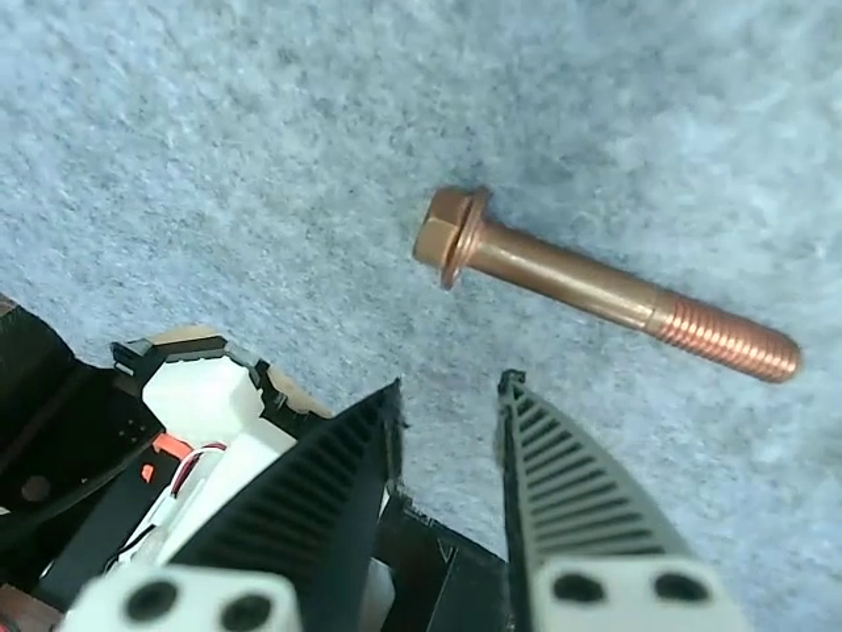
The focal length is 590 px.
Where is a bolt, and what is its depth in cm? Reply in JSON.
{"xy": [599, 282], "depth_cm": 11.7}
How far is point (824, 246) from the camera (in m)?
0.10
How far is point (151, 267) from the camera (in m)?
0.19
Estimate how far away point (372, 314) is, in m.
0.16
